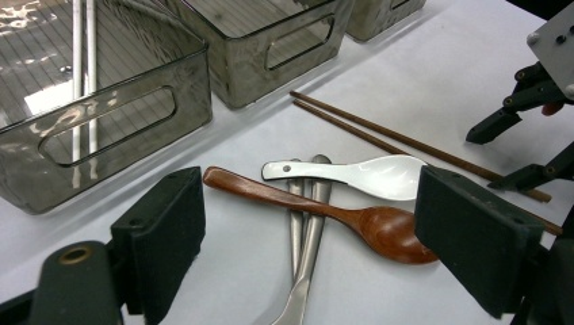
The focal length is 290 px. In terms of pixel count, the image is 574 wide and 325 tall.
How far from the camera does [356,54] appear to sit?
13.34 inches

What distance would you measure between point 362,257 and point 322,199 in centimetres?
5.1

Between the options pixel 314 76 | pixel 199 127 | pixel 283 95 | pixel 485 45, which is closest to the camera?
pixel 199 127

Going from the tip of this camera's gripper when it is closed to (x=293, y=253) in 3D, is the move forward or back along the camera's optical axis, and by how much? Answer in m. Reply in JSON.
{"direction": "forward", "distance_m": 0.092}

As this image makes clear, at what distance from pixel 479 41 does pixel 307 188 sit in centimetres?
33.6

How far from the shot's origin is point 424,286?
0.208m

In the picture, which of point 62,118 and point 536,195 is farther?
point 536,195

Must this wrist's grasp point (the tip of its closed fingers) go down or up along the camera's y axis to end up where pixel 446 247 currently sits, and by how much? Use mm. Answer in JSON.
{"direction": "down", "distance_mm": 17}

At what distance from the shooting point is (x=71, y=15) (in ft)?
1.021

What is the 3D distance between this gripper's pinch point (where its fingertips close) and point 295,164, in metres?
0.122

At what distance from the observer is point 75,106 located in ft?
0.529

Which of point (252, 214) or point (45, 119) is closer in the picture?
point (45, 119)

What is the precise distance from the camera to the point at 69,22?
0.305m

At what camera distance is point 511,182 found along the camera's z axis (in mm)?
239

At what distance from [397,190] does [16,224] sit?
0.272 meters

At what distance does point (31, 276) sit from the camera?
0.181m

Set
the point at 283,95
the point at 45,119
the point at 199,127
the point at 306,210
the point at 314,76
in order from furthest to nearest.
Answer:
1. the point at 314,76
2. the point at 283,95
3. the point at 199,127
4. the point at 306,210
5. the point at 45,119

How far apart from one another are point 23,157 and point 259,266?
152 millimetres

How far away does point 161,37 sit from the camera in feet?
0.859

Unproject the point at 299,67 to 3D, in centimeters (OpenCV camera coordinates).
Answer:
(1.3, -9.5, 29.1)

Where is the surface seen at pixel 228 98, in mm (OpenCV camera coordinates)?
(-52, -58, 261)

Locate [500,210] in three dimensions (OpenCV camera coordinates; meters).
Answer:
(0.051, 0.011, 0.070)

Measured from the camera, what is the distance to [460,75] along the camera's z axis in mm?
344

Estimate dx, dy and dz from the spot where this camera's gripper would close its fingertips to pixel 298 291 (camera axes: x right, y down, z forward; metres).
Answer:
(-0.002, 0.074, 0.072)

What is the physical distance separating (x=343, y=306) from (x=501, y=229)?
0.152 m

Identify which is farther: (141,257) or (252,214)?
(252,214)

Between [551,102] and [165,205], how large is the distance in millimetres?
292
